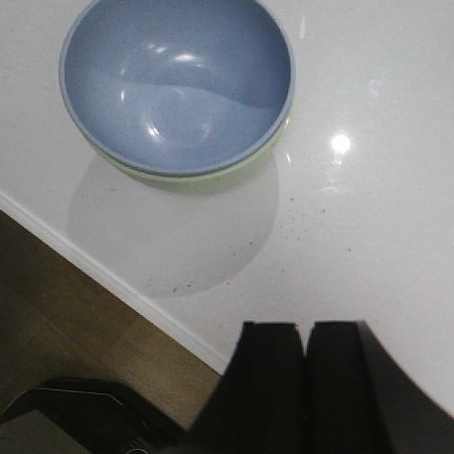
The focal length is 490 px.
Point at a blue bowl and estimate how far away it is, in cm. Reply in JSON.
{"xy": [176, 86], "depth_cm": 34.5}
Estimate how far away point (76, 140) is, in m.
0.352
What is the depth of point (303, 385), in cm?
9.2
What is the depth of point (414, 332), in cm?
30.8
